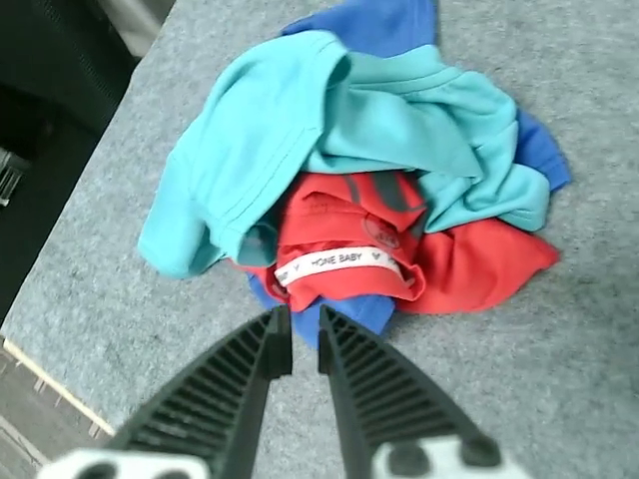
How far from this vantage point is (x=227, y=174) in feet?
0.742

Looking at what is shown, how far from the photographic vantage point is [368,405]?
0.300 feet

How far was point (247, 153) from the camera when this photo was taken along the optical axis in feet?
0.744

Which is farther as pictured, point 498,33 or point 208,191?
point 498,33

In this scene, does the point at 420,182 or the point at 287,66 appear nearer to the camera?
the point at 287,66

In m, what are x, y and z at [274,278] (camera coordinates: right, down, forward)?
(-0.027, 0.024, 0.279)

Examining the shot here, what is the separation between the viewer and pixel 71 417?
1.164m

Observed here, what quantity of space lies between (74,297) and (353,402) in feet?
1.216

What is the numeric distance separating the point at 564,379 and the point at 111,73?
552 mm

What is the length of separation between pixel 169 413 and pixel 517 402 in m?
0.238

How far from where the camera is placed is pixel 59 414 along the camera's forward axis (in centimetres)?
117.6

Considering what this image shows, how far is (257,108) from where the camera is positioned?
231 millimetres

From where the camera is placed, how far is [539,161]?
0.283 m

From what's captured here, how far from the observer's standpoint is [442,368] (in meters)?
0.284

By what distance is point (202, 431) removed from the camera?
84mm

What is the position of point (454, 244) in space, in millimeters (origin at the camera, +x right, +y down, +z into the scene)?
(84, 3, 277)

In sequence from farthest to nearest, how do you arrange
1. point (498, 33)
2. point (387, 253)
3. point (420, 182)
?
point (498, 33)
point (420, 182)
point (387, 253)

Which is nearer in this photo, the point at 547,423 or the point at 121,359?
the point at 547,423

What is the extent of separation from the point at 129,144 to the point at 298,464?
30.8 cm

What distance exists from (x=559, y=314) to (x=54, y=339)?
1.279ft

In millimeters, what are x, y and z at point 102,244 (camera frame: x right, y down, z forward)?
(-189, 4, 397)

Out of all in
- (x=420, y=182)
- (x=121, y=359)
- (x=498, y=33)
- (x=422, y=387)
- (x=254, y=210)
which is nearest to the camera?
(x=422, y=387)

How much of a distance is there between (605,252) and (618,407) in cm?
8.8
